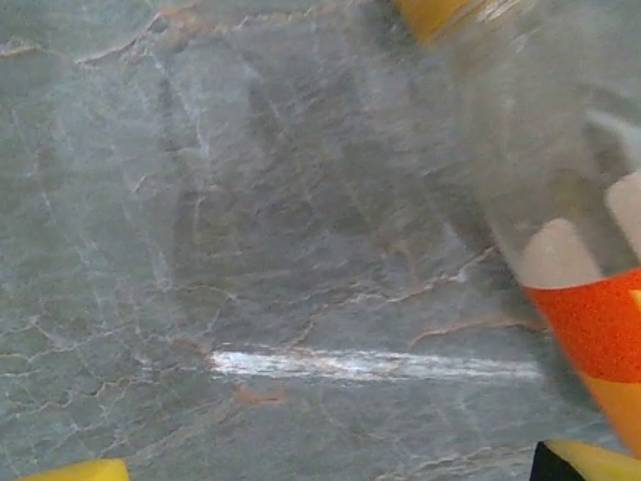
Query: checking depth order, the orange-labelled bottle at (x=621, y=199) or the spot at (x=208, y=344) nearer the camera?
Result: the orange-labelled bottle at (x=621, y=199)
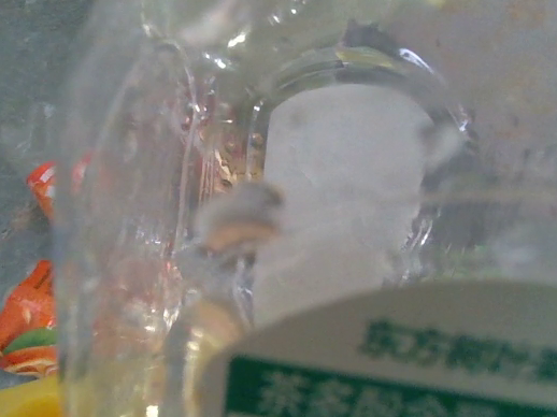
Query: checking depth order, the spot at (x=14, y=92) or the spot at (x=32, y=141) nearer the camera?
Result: the spot at (x=32, y=141)
